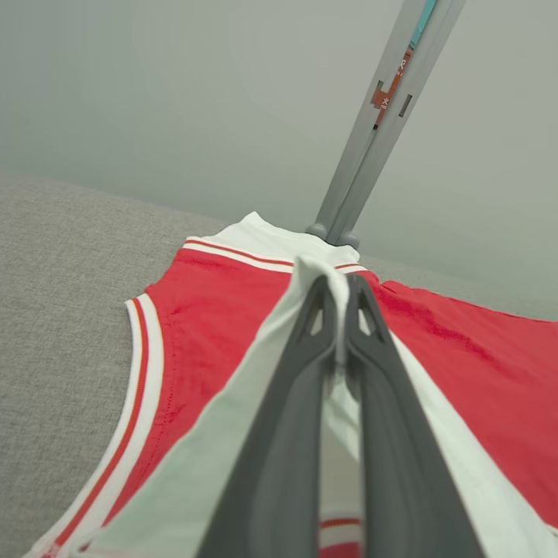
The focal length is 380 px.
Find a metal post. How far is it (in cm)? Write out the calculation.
Position in the image: (375, 132)
Edge pixels: (361, 106), (404, 125)
Apparent size = sqrt((404 - 361)^2 + (125 - 106)^2) = 47 px
True size ≈ 7.8 cm
Distance = focal length * true size / apparent size = 380 * 7.8 / 47 = 63.1 cm
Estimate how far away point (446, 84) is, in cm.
58.2
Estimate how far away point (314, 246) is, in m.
0.38
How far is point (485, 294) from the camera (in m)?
0.45
